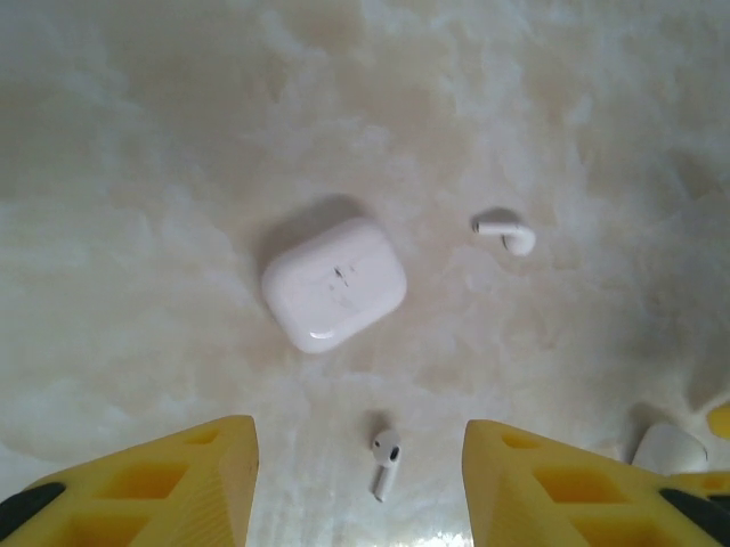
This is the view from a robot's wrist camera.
**Question:** Need depth of pixel <494, 475> from the camera. Tell me briefly.
**Answer:** The camera is separated from pixel <494, 475> by 7.1 cm.

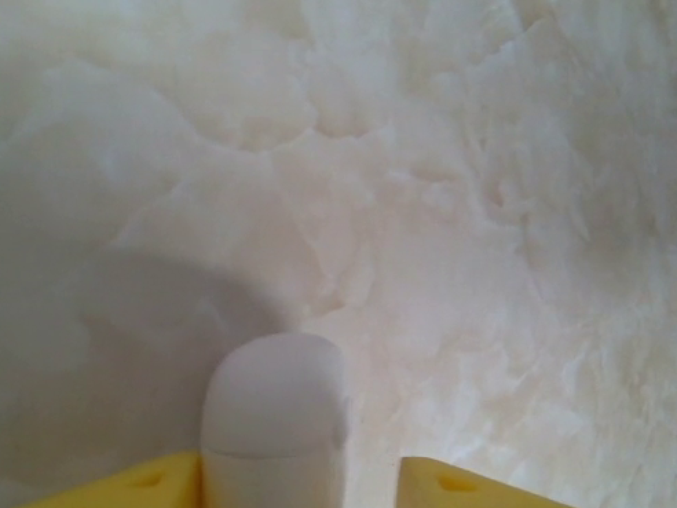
**Question:** Need depth of pixel <586, 230> from the camera. Tell me briefly.
**Answer:** The camera is separated from pixel <586, 230> by 24.2 cm.

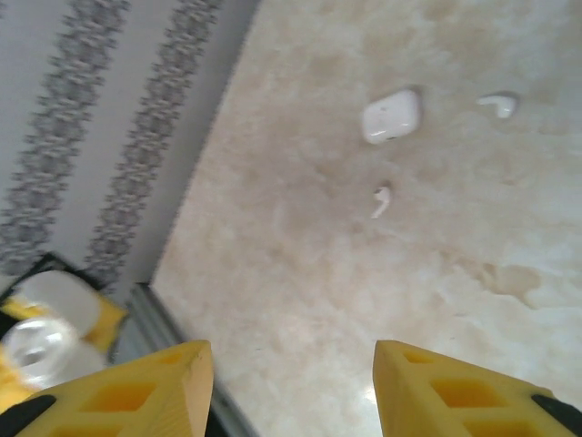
**Question:** Need depth of pixel <85, 398> from the camera. Tell me briefly.
**Answer:** The camera is separated from pixel <85, 398> by 6.4 cm.

